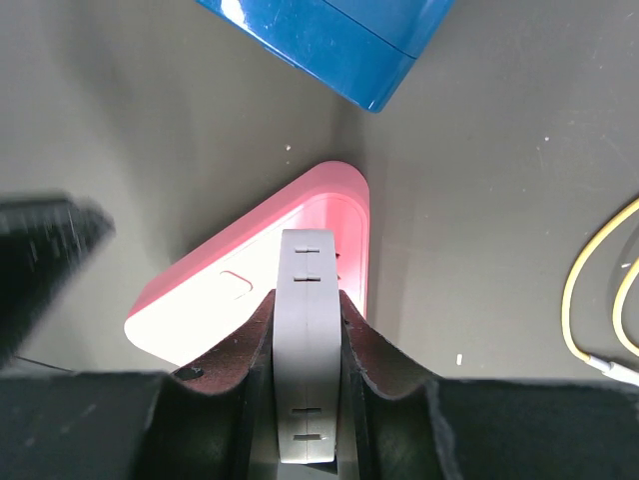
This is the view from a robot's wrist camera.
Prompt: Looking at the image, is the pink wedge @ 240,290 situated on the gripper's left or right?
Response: left

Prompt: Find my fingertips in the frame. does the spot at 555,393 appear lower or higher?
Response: lower

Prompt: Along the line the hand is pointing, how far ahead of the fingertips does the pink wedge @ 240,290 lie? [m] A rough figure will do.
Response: 0.01 m

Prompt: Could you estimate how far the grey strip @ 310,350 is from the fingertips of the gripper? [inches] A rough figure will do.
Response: 2 in

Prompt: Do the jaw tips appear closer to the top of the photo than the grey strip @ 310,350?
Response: yes

